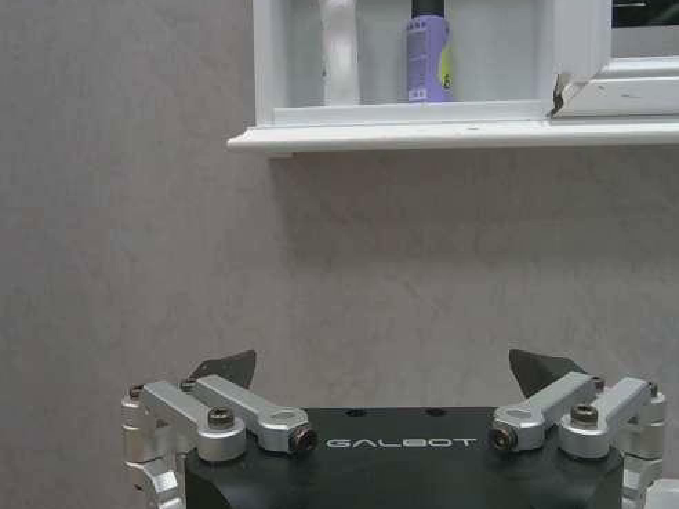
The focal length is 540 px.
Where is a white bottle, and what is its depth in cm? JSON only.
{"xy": [338, 33], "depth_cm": 54.3}
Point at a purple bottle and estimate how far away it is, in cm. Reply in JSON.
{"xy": [428, 44], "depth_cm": 54.7}
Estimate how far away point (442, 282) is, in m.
0.62
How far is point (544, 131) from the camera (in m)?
0.48
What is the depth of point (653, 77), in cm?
46.6
